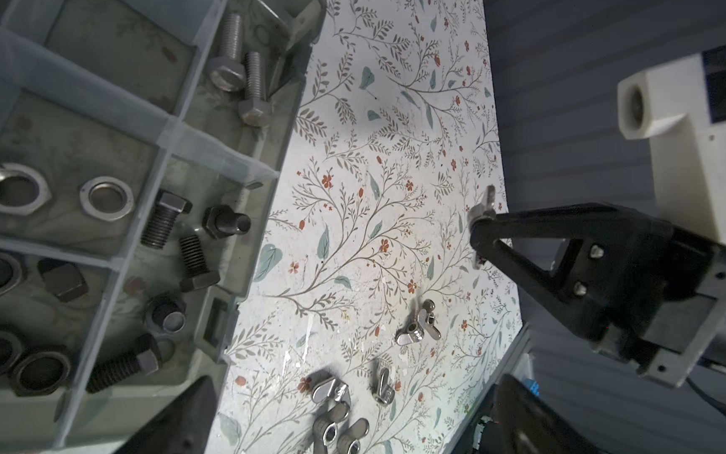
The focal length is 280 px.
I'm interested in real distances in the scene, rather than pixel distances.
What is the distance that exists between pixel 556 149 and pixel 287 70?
57.3 centimetres

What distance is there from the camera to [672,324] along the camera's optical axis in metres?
0.132

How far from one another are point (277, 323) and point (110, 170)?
15.6 centimetres

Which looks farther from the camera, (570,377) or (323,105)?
(570,377)

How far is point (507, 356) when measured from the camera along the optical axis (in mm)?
605

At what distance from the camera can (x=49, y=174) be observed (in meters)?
0.150

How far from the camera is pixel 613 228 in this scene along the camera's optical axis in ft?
0.483

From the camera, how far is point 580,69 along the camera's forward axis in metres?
0.529

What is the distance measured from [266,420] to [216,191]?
0.590 feet

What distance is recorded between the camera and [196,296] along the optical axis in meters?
0.198

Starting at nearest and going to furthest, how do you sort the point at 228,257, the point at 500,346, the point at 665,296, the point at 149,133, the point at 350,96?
1. the point at 665,296
2. the point at 149,133
3. the point at 228,257
4. the point at 350,96
5. the point at 500,346

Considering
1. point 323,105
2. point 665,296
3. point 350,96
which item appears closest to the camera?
point 665,296

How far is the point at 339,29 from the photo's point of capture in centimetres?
30.3

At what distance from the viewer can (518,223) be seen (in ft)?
0.576

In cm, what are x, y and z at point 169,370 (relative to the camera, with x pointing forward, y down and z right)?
(18.5, 9.0, -13.1)

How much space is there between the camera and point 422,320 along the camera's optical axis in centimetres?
37.0

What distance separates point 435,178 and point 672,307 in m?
0.315

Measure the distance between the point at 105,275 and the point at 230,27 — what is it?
177 millimetres

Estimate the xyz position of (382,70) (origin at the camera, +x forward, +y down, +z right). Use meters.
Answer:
(0.350, -0.179, 0.023)

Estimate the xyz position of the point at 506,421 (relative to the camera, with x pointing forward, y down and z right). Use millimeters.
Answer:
(89, 57, 45)

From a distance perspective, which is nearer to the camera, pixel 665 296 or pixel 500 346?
pixel 665 296

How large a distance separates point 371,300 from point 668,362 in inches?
9.21

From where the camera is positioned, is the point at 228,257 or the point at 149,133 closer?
the point at 149,133
